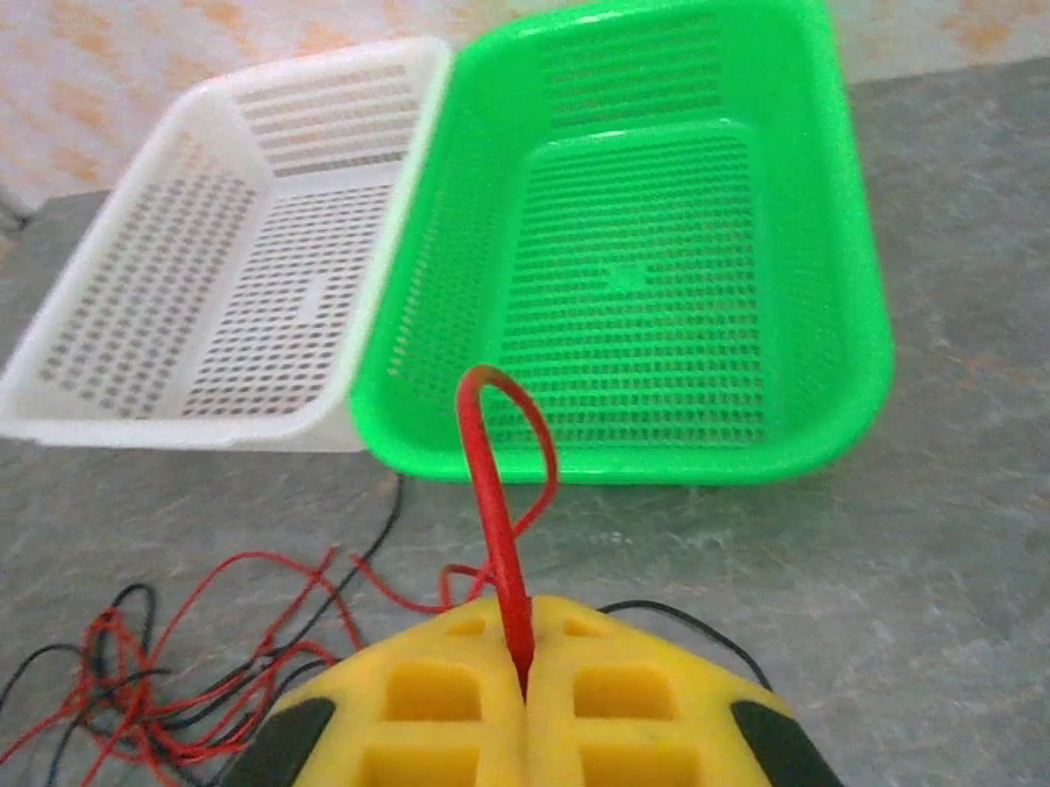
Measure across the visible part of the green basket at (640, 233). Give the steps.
True size ≈ 25.7 cm
Edge pixels: (402, 241), (870, 241)
Size in the image = 870 − 402 = 468 px
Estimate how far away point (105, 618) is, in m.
0.42
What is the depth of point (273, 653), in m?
0.38
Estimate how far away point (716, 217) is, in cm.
45.4
